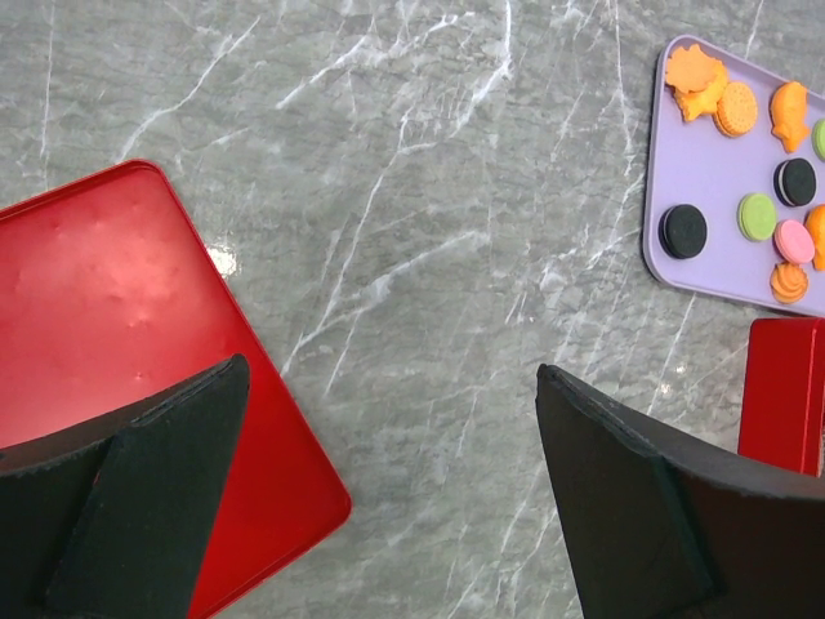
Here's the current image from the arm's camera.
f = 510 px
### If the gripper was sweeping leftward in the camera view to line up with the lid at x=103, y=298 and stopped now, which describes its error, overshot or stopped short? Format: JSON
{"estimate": "stopped short"}

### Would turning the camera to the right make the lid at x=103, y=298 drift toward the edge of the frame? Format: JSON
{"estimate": "yes"}

